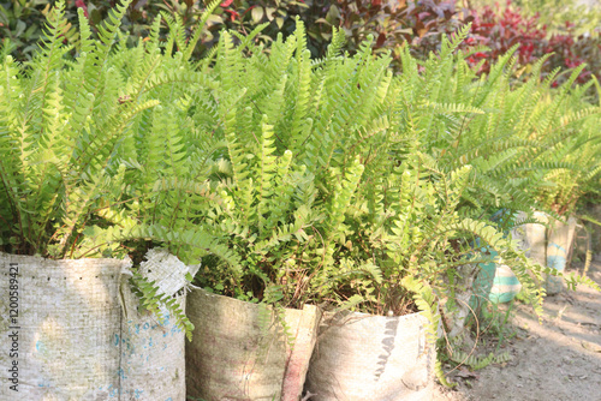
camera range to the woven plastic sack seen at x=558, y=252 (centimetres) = 295
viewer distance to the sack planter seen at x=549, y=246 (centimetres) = 293
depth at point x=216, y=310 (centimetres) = 181
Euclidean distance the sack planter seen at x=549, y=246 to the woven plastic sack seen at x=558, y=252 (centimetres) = 5
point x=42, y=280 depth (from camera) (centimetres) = 164
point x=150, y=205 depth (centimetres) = 173
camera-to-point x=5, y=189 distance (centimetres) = 164
